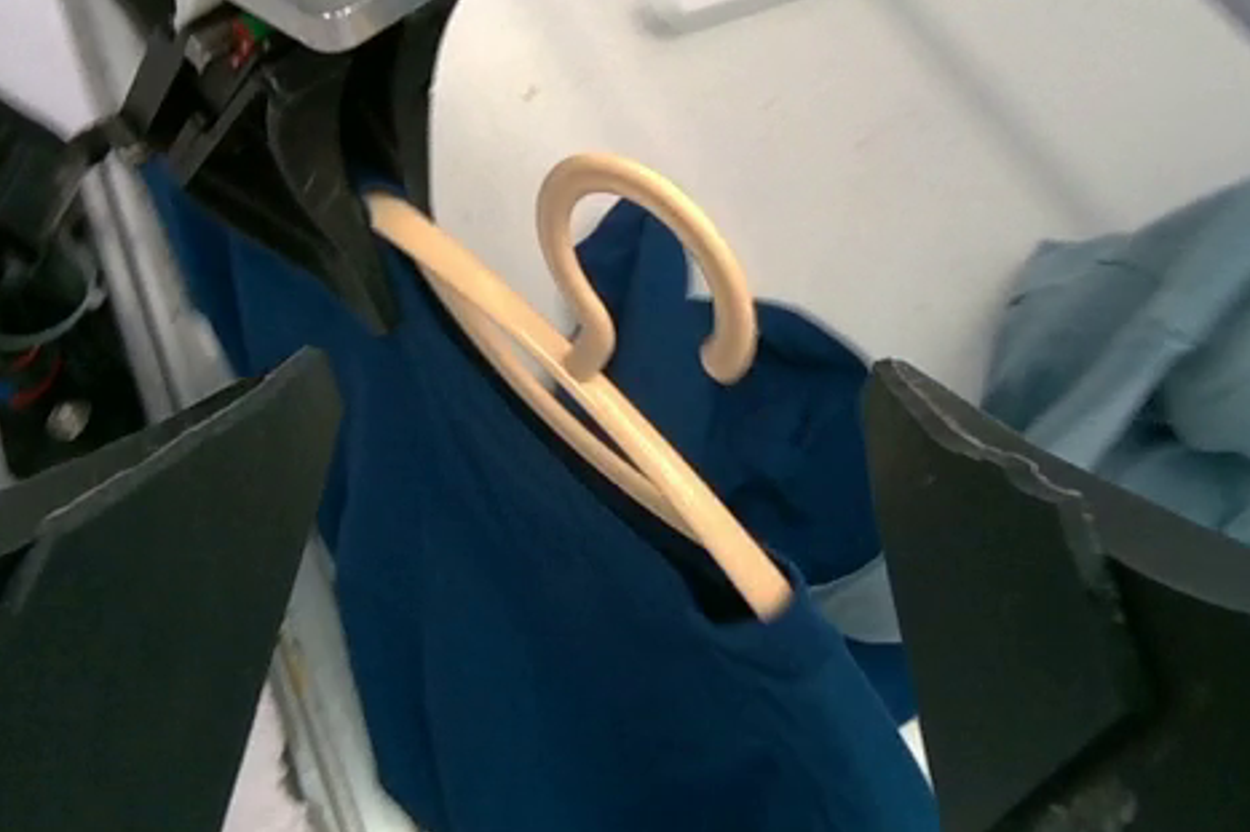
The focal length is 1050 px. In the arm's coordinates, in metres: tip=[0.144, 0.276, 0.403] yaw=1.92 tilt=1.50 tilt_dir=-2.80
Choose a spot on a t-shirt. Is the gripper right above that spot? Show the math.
T-shirt: pixel (542, 630)
Where the gripper would land: (575, 800)
Gap right in the picture ≈ -0.014 m
Gap up in the picture ≈ 0.033 m
Picture right, in the arm's axes = (cos(yaw), sin(yaw)) = (cos(1.92), sin(1.92)) = (-0.342, 0.940)
Picture up, in the arm's axes = (-sin(yaw), cos(yaw)) = (-0.940, -0.342)
Move = gap right * picture right + gap up * picture up = -0.014 * (-0.342, 0.940) + 0.033 * (-0.940, -0.342) = (-0.026, -0.024) m
New position = tip + move = (0.144, 0.276) + (-0.026, -0.024) = (0.118, 0.252) m
Distance to move = sqrt((-0.026)^2 + (-0.024)^2) = 0.035 m
Lined up (within 0.02 m)? 0.035 >= 0.02, so no
